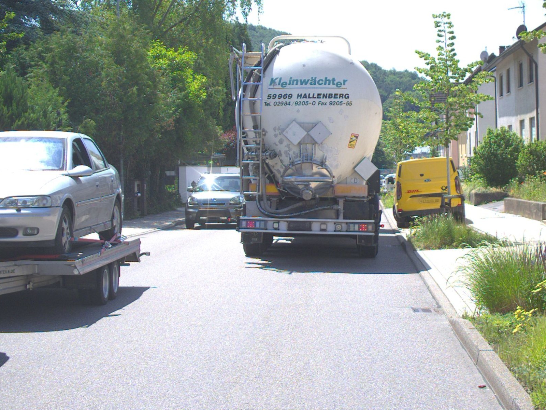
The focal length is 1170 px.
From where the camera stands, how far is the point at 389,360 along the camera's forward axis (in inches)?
389

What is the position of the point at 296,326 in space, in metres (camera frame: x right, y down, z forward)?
(0.25, 1.24, 12.06)

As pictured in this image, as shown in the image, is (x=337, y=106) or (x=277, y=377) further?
(x=337, y=106)

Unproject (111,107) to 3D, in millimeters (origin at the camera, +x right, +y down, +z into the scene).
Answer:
(-4832, -2894, 34969)

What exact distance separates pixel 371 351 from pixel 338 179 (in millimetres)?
8727

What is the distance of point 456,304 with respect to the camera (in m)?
13.9

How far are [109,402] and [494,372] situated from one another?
9.92 ft

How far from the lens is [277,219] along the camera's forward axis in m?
19.1

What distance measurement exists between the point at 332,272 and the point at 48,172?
639 centimetres

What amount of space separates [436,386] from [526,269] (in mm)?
3323

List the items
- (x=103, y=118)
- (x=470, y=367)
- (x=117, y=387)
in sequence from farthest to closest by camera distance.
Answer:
(x=103, y=118)
(x=470, y=367)
(x=117, y=387)

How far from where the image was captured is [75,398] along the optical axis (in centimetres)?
803

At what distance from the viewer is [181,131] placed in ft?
135

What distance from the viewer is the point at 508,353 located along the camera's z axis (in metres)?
9.35

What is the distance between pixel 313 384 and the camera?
869 cm

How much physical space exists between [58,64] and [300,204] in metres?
18.0

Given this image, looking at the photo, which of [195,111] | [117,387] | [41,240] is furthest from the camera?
[195,111]

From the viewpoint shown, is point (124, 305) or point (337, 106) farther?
point (337, 106)

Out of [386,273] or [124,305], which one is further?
[386,273]

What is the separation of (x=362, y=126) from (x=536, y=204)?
54.3ft

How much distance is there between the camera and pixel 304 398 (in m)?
8.18

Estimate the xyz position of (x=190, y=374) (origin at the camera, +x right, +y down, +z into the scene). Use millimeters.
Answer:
(-645, 1317, 9152)

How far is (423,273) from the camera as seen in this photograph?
61.2 ft
